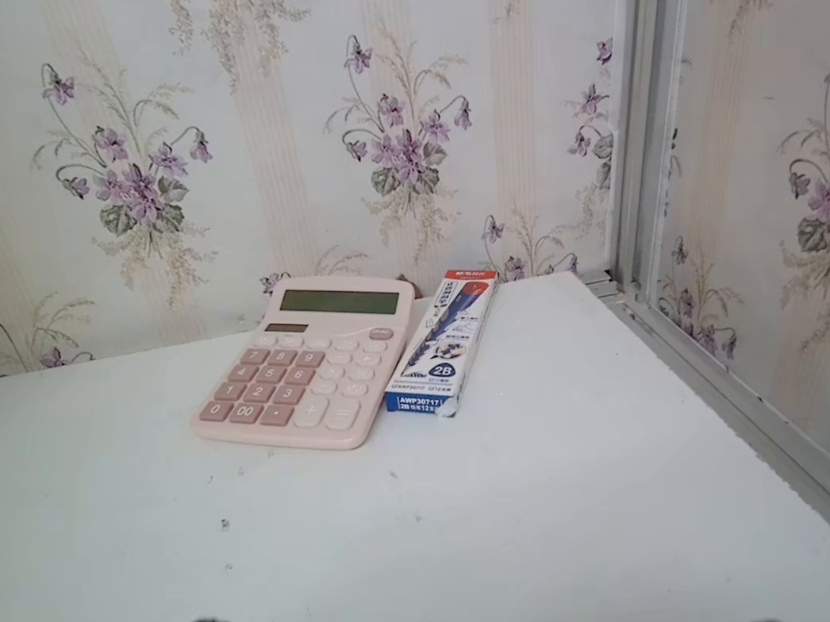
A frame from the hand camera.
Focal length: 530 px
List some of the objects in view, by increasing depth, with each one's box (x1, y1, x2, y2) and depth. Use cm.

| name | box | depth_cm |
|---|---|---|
| pencil box | [386, 271, 498, 417] | 36.5 |
| pink calculator | [191, 277, 413, 449] | 37.0 |

